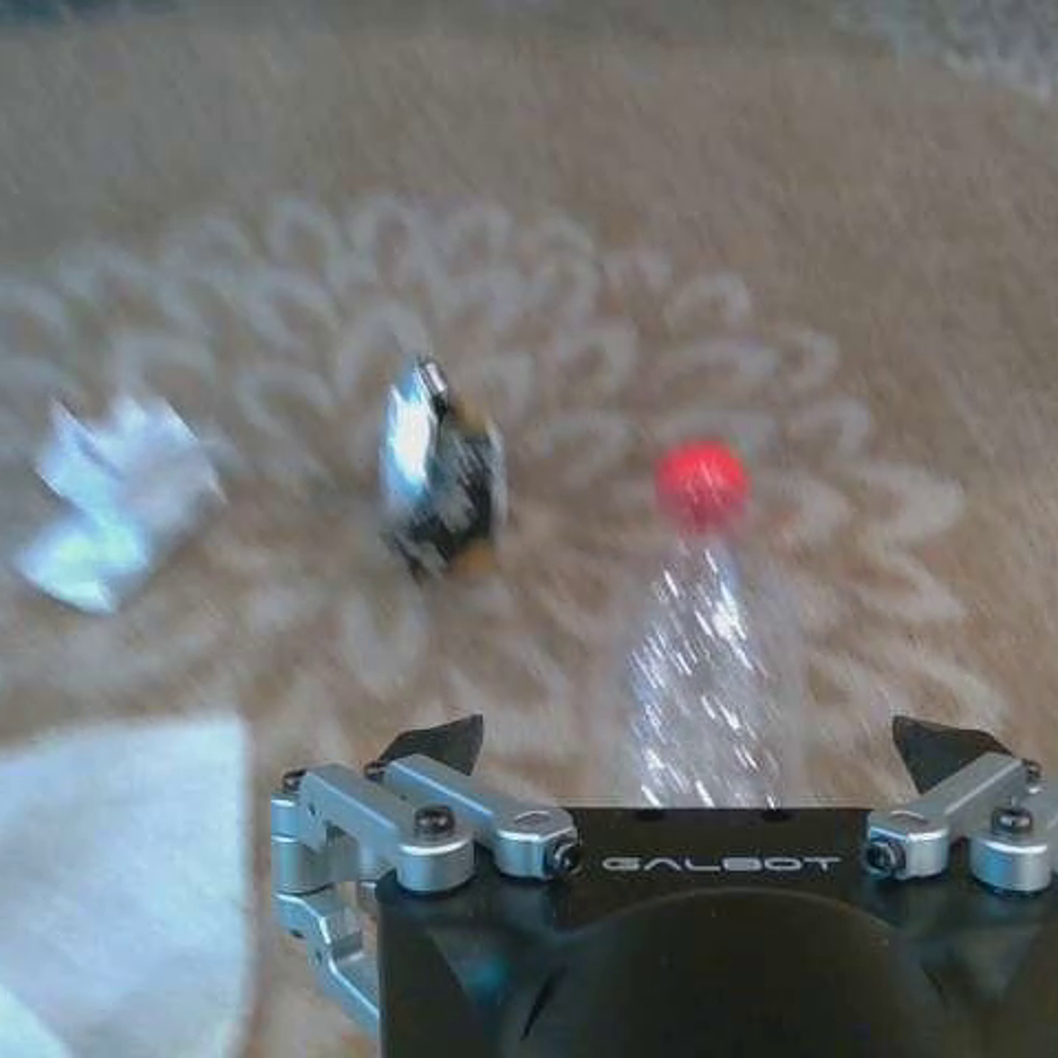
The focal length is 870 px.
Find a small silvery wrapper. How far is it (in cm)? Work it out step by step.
Position in the image: (441, 450)
Endpoints: (379, 471), (504, 462)
Apparent span = sqrt((504 - 379)^2 + (471 - 462)^2) = 125 px
Real span: about 4.2 cm
Distance from the camera = focal length * real span / apparent span = 870 * 4.2 / 125 = 29.2 cm
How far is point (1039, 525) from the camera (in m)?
0.36
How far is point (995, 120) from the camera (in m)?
0.59
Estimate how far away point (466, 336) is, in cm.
38.9
